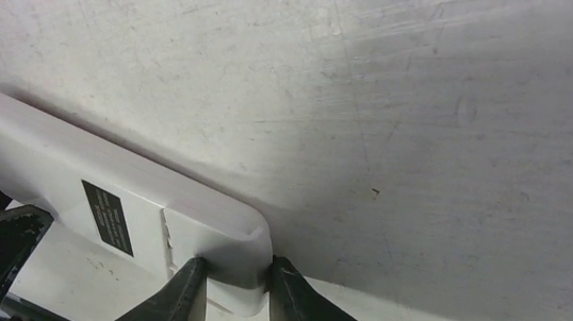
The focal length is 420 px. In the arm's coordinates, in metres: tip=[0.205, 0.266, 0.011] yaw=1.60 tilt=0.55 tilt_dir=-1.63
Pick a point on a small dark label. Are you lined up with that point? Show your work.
Small dark label: pixel (105, 206)
Spot straight below the gripper: (236, 263)
Error right in the image ≈ -0.050 m
Error up in the image ≈ 0.011 m
Image right, in the arm's axes = (cos(yaw), sin(yaw)) = (cos(1.60), sin(1.60)) = (-0.029, 1.000)
Image up, in the arm's axes = (-sin(yaw), cos(yaw)) = (-1.000, -0.029)
Move = error right × image right + error up × image up = -0.050 × (-0.029, 1.000) + 0.011 × (-1.000, -0.029) = (-0.010, -0.050) m
Target = tip + move = (0.205, 0.266) + (-0.010, -0.050) = (0.195, 0.216) m
Distance to move = √((-0.010)² + (-0.050)²) = 0.051 m
Lined up (within 0.02 m)? 0.051 ≥ 0.02, so no
